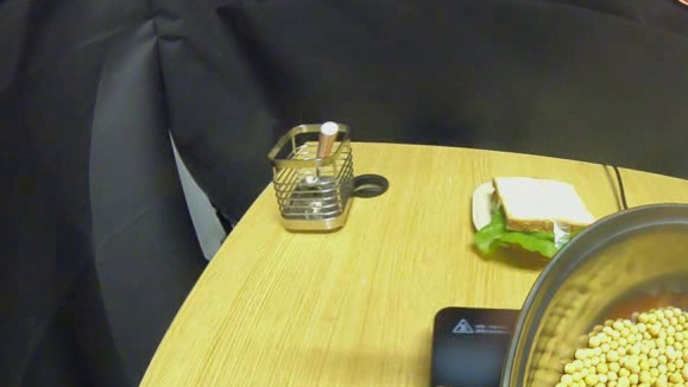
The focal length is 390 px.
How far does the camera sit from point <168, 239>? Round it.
Maybe 68 cm.

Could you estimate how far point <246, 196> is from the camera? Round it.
Roughly 83 cm.

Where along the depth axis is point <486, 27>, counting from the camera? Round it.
It's 54 cm away.

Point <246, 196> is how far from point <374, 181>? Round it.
It's about 39 cm.

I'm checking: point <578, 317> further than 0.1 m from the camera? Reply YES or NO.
YES.

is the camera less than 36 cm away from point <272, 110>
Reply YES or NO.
NO.

